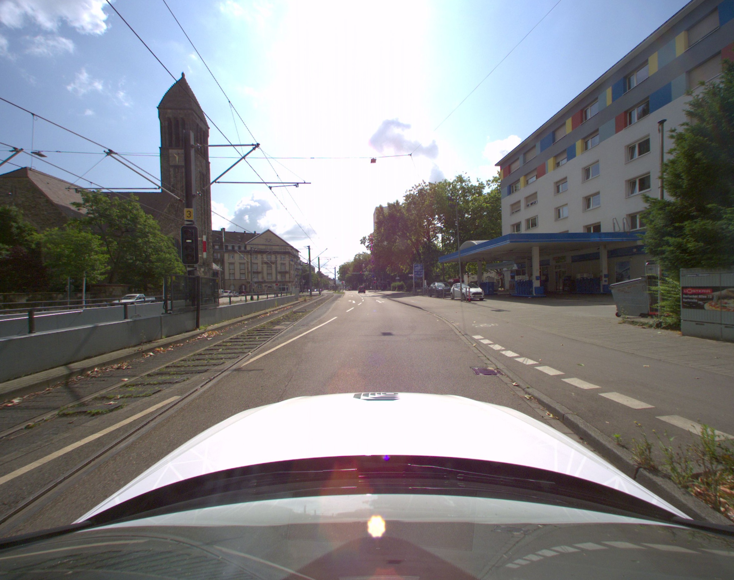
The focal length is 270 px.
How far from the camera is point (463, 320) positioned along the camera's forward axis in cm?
1174

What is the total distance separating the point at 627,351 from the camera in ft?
18.1

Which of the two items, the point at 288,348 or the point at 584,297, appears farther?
the point at 584,297

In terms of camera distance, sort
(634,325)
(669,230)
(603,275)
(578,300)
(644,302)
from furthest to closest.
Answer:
(603,275), (578,300), (644,302), (634,325), (669,230)

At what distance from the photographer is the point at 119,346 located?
6.42 metres

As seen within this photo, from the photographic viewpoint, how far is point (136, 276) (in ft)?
121

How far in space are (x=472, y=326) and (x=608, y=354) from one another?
492cm

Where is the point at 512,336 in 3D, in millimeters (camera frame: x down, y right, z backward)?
(1358, 3992, -7835)

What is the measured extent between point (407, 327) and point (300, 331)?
393 cm

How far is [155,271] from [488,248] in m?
37.7

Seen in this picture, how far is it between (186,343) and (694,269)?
12993mm

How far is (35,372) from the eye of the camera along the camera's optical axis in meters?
4.67

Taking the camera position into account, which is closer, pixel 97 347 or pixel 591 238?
pixel 97 347

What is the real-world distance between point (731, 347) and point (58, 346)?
12821mm

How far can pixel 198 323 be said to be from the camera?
959 centimetres

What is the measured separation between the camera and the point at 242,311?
13.9m

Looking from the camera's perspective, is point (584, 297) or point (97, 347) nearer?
point (97, 347)

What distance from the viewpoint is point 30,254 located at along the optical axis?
26969 millimetres

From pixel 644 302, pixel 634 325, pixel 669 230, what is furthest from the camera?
pixel 644 302

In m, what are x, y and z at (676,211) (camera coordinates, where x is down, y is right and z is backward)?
(-1.90, 7.62, -6.87)

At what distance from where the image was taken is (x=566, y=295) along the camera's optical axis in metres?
24.0

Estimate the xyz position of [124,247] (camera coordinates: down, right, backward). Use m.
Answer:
(-5.40, -33.09, -36.75)

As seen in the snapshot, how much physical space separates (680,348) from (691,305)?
5.30 ft
